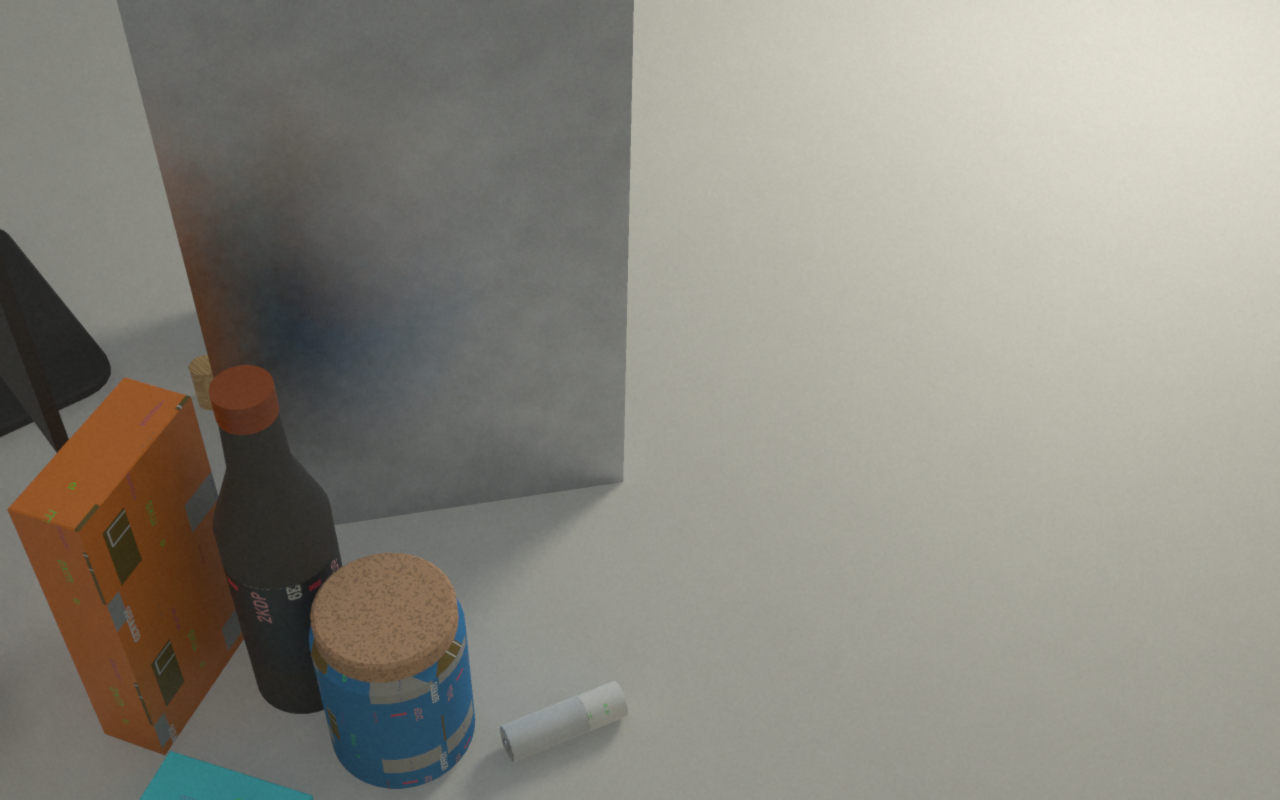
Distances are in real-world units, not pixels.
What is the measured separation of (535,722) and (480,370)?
206mm

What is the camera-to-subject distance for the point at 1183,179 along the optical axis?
121.0cm

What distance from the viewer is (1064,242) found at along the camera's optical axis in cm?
114.7

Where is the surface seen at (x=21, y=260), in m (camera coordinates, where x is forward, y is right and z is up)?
(1.087, -0.461, 0.104)

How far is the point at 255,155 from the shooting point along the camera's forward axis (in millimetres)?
724

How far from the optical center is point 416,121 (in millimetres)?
731

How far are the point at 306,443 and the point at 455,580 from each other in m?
0.124

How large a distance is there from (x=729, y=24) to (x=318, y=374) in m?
0.685

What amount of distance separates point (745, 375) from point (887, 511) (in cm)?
15.1

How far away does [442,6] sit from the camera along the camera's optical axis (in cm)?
69.0

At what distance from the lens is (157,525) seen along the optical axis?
735 mm

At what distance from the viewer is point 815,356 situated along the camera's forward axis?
1.048 m

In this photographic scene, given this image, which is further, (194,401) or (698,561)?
(194,401)

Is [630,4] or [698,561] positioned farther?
[698,561]

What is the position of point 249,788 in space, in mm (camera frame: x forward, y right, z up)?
(766, -205, -204)

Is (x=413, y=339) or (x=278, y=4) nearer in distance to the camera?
(x=278, y=4)

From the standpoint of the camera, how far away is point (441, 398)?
2.851 ft

